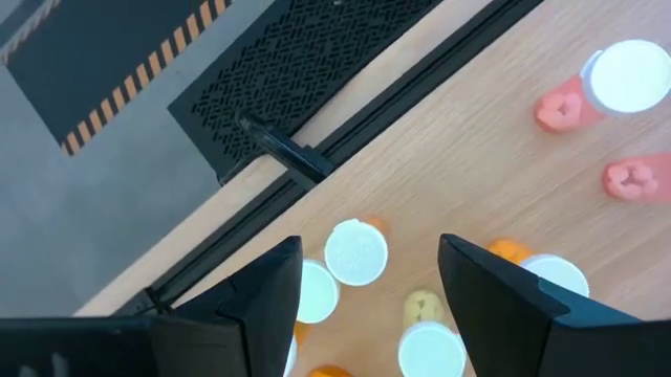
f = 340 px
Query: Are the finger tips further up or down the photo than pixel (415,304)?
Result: Up
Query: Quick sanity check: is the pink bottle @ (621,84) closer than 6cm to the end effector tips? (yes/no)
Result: No
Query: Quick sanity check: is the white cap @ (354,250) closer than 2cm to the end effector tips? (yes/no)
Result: No
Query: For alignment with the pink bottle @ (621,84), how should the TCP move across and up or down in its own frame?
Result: Right: 9.3cm and up: 5.0cm
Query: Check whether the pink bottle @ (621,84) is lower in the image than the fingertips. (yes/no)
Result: No
